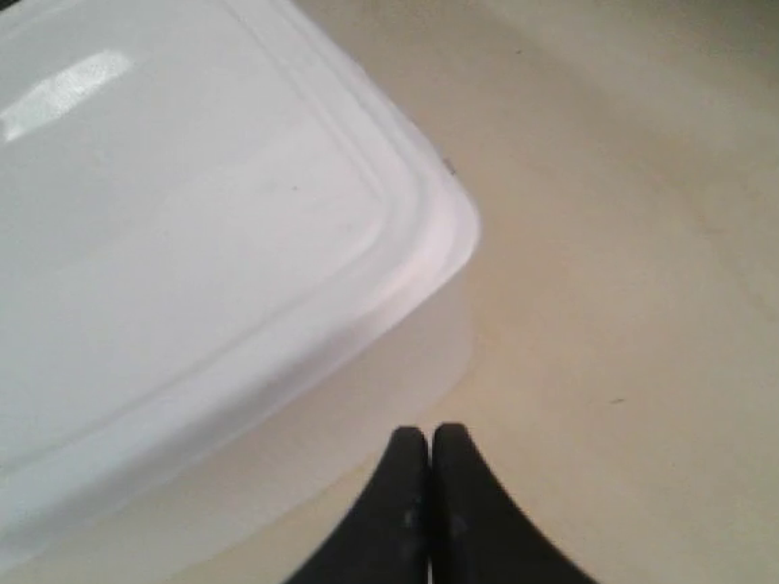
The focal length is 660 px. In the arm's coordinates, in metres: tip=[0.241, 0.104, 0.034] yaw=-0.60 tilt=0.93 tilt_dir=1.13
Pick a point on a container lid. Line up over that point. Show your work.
Container lid: at (226, 215)
Where the gripper would land: (461, 528)
Offset right in the image ≈ -0.083 m
Offset up in the image ≈ 0.111 m
Image right, in the arm's axes = (cos(yaw), sin(yaw)) = (cos(-0.60), sin(-0.60)) = (0.825, -0.565)
Image up, in the arm's axes = (-sin(yaw), cos(yaw)) = (0.565, 0.825)
Move = offset right × image right + offset up × image up = -0.083 × (0.825, -0.565) + 0.111 × (0.565, 0.825) = (-0.006, 0.138) m
Target = tip + move = (0.241, 0.104) + (-0.006, 0.138) = (0.235, 0.242) m
Distance to move = √((-0.006)² + 0.138²) = 0.138 m
Lined up already (within 0.02 m)? 0.138 ≥ 0.02, so no
